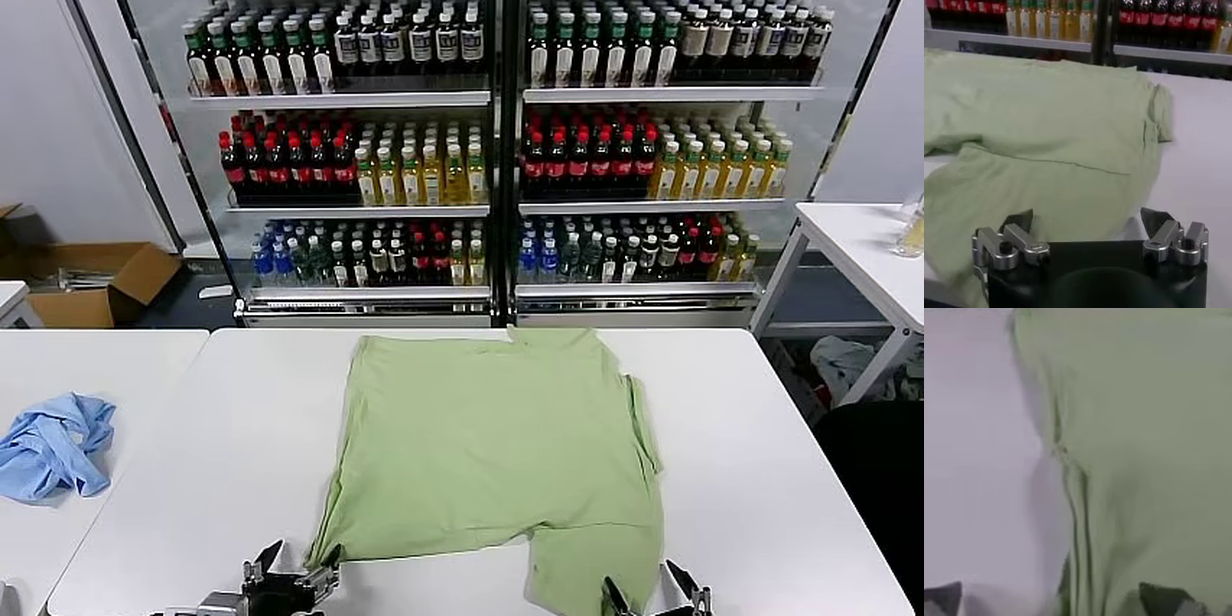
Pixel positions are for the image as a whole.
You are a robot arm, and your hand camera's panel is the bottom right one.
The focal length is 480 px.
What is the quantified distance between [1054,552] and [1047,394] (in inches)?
7.43

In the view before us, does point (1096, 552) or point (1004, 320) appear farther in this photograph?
point (1004, 320)

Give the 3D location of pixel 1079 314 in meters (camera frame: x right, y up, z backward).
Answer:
(0.000, 0.180, -0.594)

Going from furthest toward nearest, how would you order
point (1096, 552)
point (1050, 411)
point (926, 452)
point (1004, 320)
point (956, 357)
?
point (1004, 320), point (956, 357), point (1050, 411), point (926, 452), point (1096, 552)

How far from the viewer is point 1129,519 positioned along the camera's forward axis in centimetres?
29.8

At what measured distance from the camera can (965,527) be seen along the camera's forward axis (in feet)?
0.951

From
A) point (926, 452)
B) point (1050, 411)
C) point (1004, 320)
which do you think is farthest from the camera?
point (1004, 320)

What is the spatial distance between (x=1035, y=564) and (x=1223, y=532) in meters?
0.114

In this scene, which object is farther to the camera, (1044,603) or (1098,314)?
(1098,314)

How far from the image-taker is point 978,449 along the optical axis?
358mm

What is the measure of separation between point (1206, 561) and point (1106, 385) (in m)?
0.218

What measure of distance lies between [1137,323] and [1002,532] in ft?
1.221

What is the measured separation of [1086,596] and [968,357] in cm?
31.8

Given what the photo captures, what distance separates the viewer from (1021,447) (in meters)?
0.360

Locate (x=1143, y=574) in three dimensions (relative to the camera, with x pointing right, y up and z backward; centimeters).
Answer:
(3.5, -6.2, -26.5)

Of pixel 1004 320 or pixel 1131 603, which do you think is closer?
pixel 1131 603

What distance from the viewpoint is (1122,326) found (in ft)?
1.873

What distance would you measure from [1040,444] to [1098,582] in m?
0.138

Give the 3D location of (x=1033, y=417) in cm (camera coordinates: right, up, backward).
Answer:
(-3.8, 3.7, -39.7)

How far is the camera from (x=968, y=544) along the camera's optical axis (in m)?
0.279

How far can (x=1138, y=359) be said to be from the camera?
1.632ft

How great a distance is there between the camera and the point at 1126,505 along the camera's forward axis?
308 millimetres

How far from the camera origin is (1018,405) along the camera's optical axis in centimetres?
41.2
